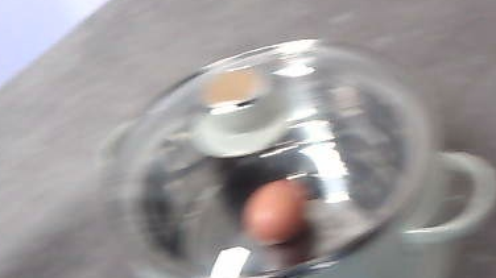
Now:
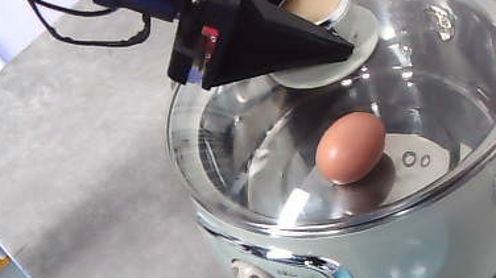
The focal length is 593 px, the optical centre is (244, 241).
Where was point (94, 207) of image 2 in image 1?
[27, 277]
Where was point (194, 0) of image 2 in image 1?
moved
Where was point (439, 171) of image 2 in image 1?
[356, 231]
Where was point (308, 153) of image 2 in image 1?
[235, 217]
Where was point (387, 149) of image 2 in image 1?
[306, 214]
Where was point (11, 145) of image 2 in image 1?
out of view
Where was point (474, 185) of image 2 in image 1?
[386, 238]
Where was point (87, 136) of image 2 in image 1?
[19, 208]
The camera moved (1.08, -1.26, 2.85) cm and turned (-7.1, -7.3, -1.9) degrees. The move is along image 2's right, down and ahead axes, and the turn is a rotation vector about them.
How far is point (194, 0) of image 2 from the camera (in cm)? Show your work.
Match in image 1: it moved, so can't triangulate
Estimated depth ≈ 31.7 cm
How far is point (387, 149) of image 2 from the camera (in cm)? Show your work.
Match in image 1: (306, 214)
Lens distortion: small
With the camera's turn undone = (306, 214) rotated by (7.1, 7.3, 1.9) degrees = (387, 141)
Disparity in y = 141 − 149 = -8 px, too small to triangulate
Estimated depth ≈ 48.3 cm
